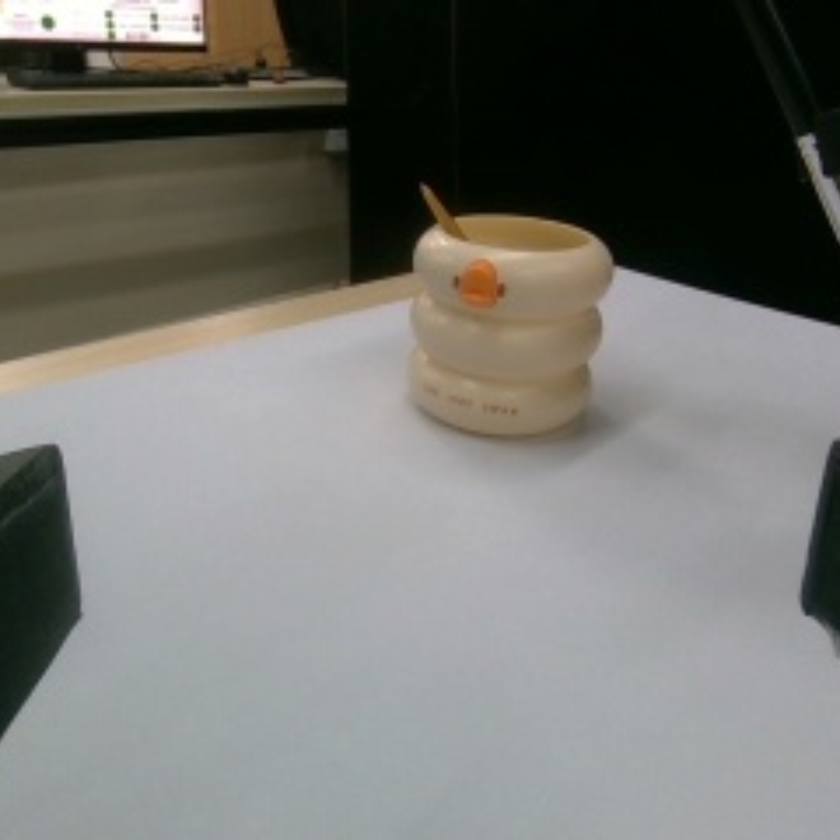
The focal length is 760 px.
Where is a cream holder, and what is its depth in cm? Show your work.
Position in the image: (516, 281)
Edge pixels: (414, 319), (599, 330)
Apparent size = sqrt((599 - 414)**2 + (330 - 319)**2) = 185 px
Real size ~ 9.4 cm
Distance from the camera = focal length * real size / apparent size = 760 * 9.4 / 185 = 38.6 cm
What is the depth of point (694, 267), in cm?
115.9
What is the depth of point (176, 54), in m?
1.87
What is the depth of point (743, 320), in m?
0.59
